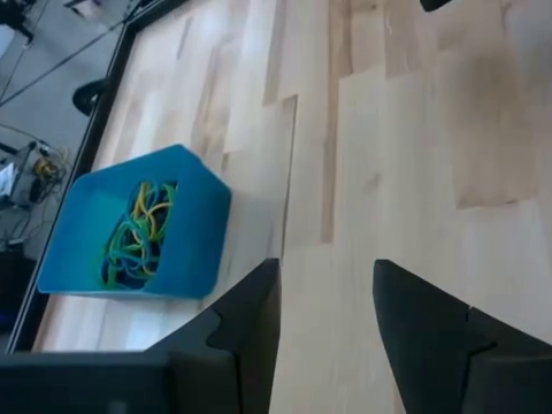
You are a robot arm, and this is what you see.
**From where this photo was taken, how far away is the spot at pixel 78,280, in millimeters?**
395

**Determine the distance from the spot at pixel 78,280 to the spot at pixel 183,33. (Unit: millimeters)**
377

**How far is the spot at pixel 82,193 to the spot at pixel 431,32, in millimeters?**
380

